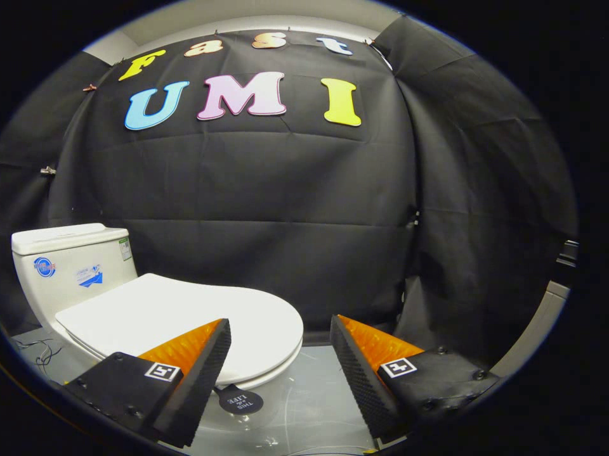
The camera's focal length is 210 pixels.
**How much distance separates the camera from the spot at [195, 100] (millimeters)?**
approx. 627 mm

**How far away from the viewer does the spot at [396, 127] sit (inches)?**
approx. 30.8 in

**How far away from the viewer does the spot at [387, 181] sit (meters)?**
approx. 0.794 m

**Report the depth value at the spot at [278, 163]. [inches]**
approx. 28.2 in

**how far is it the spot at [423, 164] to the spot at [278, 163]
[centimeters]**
approx. 62.7 cm

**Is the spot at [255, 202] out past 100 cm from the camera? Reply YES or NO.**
NO

